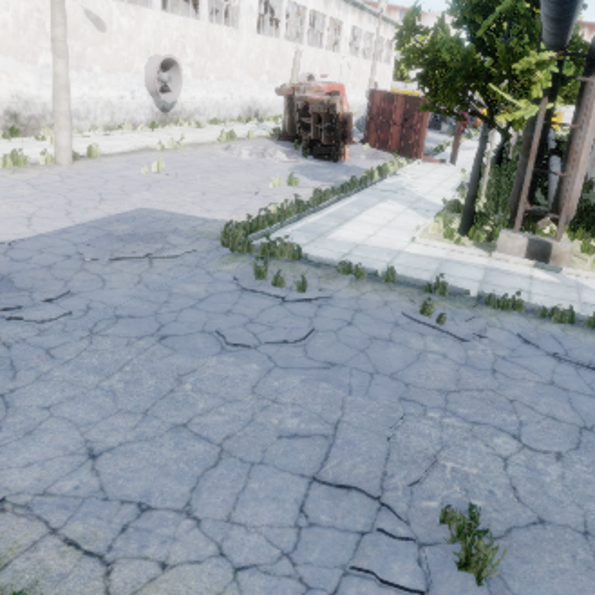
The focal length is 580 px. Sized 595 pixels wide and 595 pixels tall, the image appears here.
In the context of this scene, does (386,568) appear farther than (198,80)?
No

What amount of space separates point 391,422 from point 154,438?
256 centimetres

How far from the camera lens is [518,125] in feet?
44.2

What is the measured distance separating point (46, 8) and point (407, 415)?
22.1m

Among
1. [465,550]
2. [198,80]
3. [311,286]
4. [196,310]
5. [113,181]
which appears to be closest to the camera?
[465,550]

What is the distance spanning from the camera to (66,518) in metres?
5.14

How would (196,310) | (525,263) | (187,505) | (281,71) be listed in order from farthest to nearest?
(281,71) > (525,263) > (196,310) > (187,505)

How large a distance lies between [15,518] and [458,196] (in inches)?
733

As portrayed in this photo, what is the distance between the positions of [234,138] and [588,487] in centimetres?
2559

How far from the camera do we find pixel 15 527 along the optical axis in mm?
5030

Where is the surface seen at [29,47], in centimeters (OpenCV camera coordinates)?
(-952, -911, 2203)

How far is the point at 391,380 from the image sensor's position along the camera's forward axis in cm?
761

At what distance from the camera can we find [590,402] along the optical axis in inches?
292

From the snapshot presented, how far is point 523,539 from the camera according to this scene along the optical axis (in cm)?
508

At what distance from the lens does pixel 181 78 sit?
96.2 ft

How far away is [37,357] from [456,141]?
24.8 m

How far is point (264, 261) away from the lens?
10697mm

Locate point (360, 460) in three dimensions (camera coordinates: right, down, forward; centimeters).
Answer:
(68, 165, 596)

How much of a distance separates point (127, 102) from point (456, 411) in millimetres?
24707

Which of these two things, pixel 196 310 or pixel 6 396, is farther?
pixel 196 310

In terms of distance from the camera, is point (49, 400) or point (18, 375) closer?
point (49, 400)

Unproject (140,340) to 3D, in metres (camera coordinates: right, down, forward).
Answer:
(-2.06, 0.56, 8.17)

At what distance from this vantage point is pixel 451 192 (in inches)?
842
